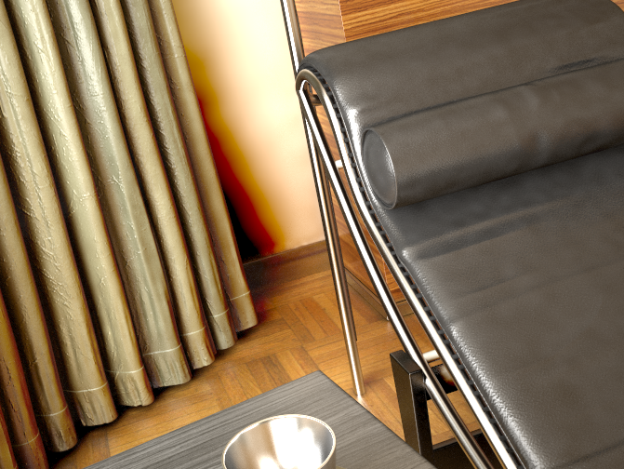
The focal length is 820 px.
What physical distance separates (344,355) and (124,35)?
0.93m

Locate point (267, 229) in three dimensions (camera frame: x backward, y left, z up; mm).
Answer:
(-2461, 134, 16)

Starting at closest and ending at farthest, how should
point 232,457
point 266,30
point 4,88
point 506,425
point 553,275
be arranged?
point 232,457
point 506,425
point 553,275
point 4,88
point 266,30

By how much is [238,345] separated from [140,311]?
339mm

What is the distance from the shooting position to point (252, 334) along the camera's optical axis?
7.35 ft

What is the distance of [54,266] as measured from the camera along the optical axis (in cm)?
176

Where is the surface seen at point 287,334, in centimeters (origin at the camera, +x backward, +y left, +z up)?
(-220, 7, -26)

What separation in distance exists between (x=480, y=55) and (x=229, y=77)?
1052 mm

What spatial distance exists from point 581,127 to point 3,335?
1.15 meters

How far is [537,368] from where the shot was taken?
44.0 inches

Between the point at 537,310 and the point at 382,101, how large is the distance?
404 millimetres

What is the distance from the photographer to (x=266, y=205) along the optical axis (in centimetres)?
244

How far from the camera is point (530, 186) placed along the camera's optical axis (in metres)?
1.34

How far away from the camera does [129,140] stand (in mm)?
1880

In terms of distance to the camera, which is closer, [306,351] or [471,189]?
[471,189]

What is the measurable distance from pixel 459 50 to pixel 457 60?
0.02 meters

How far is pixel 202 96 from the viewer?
228 cm

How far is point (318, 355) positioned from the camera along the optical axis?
2070 millimetres

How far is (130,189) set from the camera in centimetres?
186

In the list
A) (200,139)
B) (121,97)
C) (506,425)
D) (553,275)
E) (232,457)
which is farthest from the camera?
(200,139)

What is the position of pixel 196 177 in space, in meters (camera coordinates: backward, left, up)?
(-2.08, 0.29, 0.15)

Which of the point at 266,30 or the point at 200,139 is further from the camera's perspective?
the point at 266,30
